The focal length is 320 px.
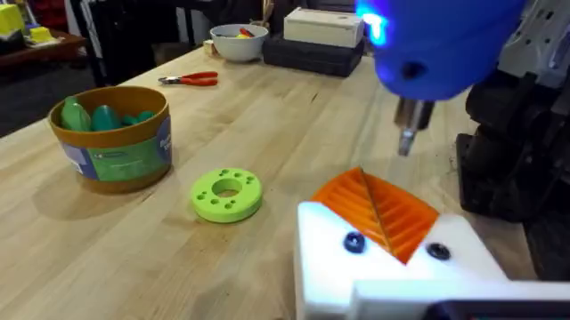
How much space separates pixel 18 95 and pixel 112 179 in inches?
124.66

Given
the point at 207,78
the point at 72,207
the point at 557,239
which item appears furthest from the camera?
the point at 207,78

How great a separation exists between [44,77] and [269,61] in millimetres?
3220

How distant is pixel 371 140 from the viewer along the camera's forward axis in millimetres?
553

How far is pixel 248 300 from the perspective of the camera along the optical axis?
1.008 ft

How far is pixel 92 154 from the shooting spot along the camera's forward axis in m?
0.38

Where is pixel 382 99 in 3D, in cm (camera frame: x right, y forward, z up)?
(21.4, 69.2, 13.7)

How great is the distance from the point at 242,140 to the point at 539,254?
16.33 inches

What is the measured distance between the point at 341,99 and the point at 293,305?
48.3cm

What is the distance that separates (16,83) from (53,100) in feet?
2.12

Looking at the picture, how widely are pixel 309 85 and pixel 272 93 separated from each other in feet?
0.32

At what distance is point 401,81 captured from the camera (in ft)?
0.31

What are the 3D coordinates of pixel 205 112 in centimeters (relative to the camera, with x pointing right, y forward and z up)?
(-14.9, 62.4, 9.8)

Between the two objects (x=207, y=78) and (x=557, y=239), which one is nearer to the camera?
(x=557, y=239)

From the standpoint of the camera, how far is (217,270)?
13.13 inches

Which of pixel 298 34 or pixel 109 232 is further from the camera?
pixel 298 34

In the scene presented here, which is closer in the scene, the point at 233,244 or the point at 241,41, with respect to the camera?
the point at 233,244

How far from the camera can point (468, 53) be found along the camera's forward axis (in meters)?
0.08

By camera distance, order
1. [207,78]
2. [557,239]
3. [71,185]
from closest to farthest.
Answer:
[557,239] < [71,185] < [207,78]

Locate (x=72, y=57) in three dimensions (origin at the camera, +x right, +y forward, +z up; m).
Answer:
(-2.224, 3.434, 1.125)

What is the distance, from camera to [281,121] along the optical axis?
0.60 m

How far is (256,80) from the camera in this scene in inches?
30.10

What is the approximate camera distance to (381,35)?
0.09 meters
